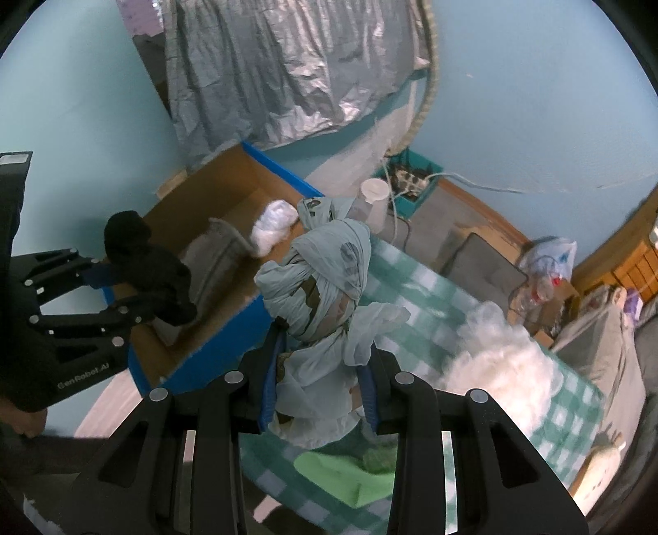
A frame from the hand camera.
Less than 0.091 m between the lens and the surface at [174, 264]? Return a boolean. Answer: False
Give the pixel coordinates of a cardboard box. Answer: [230, 206]
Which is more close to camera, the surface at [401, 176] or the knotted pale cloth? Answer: The knotted pale cloth.
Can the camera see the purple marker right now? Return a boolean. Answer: False
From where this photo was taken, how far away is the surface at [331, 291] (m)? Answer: Around 0.099 m.
